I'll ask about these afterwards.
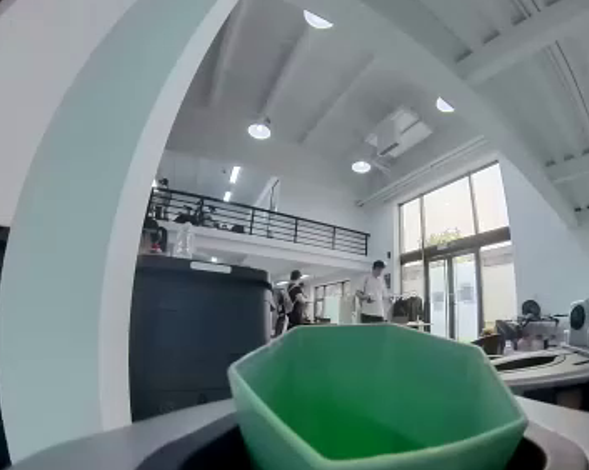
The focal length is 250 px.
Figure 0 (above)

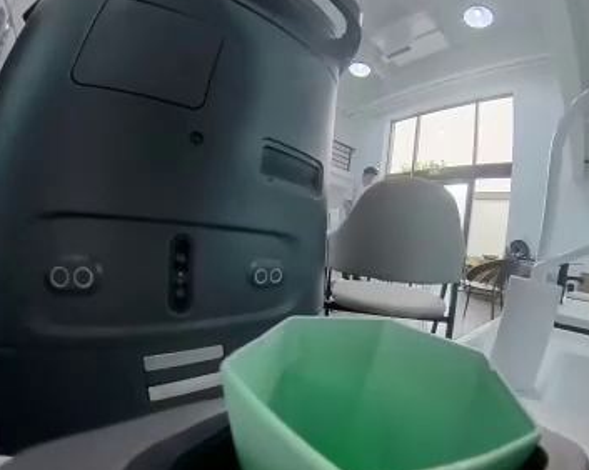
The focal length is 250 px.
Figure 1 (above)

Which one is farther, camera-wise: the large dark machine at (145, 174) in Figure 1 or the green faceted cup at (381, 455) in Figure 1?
The large dark machine is deeper.

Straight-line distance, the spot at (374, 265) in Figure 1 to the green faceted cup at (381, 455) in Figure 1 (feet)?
I get 1.9 feet.

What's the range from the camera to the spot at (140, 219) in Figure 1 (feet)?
I'd estimate 0.9 feet.

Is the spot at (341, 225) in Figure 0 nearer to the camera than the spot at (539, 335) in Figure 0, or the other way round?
The spot at (539, 335) in Figure 0 is closer.

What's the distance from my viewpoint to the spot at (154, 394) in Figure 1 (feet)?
Estimated at 0.9 feet.

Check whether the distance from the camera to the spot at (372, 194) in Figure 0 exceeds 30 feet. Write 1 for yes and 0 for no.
0

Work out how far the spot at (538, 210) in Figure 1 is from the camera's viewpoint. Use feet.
The depth is 9.7 feet.

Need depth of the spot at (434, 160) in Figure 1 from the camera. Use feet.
The camera is 16.5 feet from the spot at (434, 160) in Figure 1.

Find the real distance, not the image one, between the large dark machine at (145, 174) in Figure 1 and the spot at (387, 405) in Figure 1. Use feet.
My estimate is 1.0 feet.

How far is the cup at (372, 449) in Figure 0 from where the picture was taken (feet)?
Maybe 0.3 feet.

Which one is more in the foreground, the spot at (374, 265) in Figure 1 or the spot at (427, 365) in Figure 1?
The spot at (427, 365) in Figure 1, I think.

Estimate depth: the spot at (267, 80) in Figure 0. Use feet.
Somewhere near 16.7 feet.

